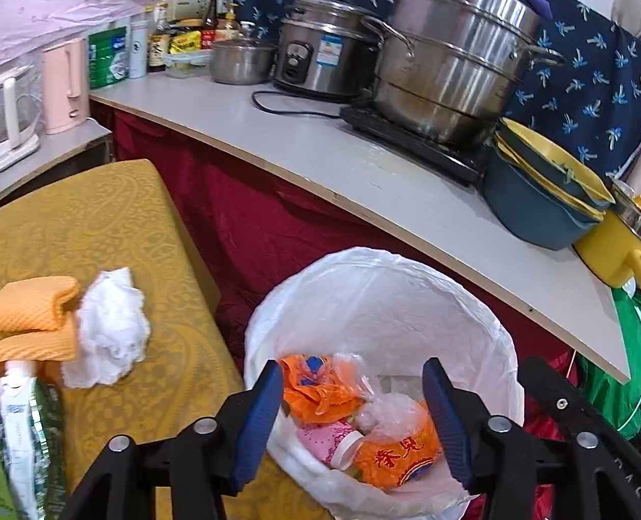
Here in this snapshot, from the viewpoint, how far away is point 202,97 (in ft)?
1.985

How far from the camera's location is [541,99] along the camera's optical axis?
1.975 ft

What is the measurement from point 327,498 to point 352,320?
23.0 centimetres

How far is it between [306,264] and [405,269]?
0.337 meters

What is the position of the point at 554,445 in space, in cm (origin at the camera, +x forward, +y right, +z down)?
(5.8, 6.5, 5.2)

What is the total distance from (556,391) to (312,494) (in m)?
0.155

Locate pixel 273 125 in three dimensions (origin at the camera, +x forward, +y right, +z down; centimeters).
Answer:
(52.2, -8.7, -24.2)

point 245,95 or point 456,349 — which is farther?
point 245,95

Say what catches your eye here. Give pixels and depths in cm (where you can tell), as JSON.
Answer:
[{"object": "grey counter", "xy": [350, 166], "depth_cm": 44.7}, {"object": "clear plastic bag", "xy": [391, 410]}, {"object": "dark red cloth", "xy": [259, 217], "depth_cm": 63.0}, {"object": "white-lined bin", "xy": [380, 268], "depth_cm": 32.5}, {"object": "yellow kettle", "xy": [619, 247], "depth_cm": 35.9}, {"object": "pink cup", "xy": [329, 443], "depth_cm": 30.4}]

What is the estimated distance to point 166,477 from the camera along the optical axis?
6.2 centimetres

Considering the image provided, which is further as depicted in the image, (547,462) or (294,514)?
(294,514)

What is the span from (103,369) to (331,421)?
0.247m

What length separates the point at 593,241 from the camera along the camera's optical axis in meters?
0.411

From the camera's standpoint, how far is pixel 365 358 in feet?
1.355

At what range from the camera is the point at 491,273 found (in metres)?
0.333

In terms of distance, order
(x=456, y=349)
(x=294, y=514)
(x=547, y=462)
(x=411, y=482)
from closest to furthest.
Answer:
1. (x=547, y=462)
2. (x=294, y=514)
3. (x=411, y=482)
4. (x=456, y=349)

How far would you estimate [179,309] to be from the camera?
0.259 metres

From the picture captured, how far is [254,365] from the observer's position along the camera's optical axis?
21.6cm
